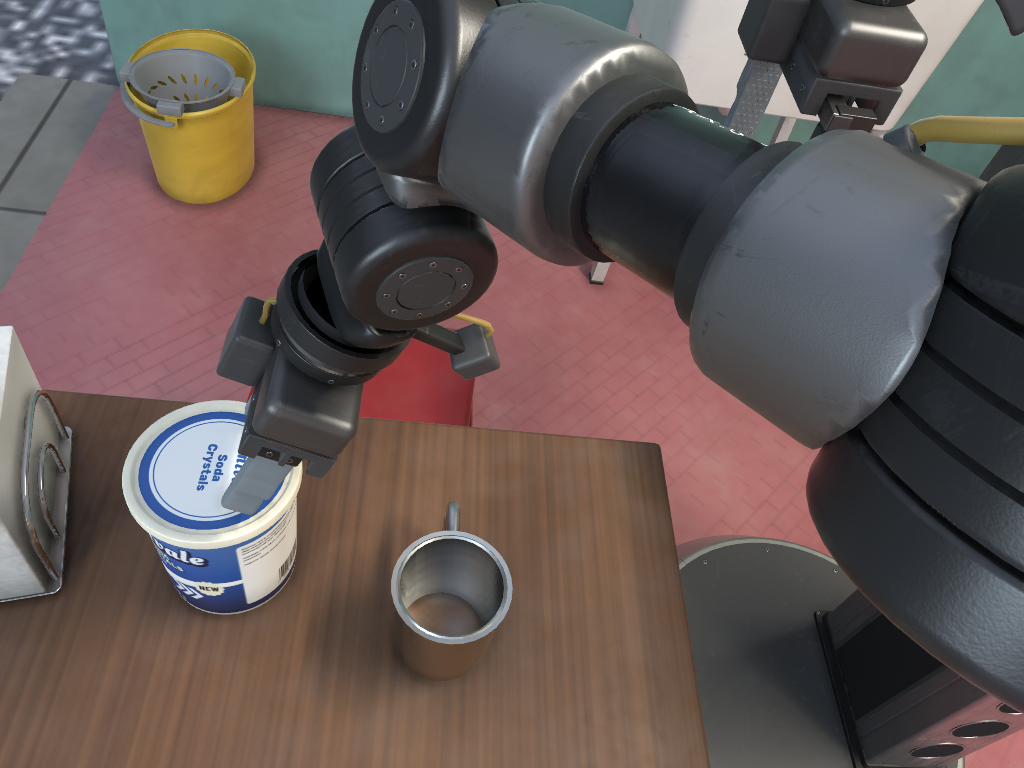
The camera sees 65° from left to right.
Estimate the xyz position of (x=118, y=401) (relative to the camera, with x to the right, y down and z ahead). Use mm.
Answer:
(-338, 15, 688)

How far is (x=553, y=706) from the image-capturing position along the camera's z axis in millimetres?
584

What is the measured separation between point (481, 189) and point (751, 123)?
0.34 meters

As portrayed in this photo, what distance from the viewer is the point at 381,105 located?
0.965 feet

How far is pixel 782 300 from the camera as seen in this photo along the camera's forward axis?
0.618ft

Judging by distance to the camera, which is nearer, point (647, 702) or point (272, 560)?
point (272, 560)

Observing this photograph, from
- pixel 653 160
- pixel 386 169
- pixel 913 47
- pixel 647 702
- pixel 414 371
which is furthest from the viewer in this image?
pixel 414 371

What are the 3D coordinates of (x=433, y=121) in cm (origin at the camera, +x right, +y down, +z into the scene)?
(-2.7, -8.9, 27.0)

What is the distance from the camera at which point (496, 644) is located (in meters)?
0.61

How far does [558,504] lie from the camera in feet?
2.28

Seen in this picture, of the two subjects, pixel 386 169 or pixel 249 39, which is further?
pixel 249 39

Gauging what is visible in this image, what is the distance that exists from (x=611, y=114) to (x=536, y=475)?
0.50 meters

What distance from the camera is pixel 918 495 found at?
0.552ft

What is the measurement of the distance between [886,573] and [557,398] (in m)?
1.57

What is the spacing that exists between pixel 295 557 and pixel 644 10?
1.52 m

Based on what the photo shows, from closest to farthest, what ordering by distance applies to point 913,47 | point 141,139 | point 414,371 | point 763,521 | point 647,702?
point 913,47, point 647,702, point 414,371, point 763,521, point 141,139

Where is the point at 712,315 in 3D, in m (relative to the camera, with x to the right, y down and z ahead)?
(0.051, -0.018, 0.205)

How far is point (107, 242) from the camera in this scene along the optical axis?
5.965ft

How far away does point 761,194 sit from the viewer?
0.20 meters

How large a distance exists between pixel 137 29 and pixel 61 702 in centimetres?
202.6

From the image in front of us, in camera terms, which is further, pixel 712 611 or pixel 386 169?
pixel 712 611

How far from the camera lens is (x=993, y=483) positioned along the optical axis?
0.497ft

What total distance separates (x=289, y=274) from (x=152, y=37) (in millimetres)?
2076
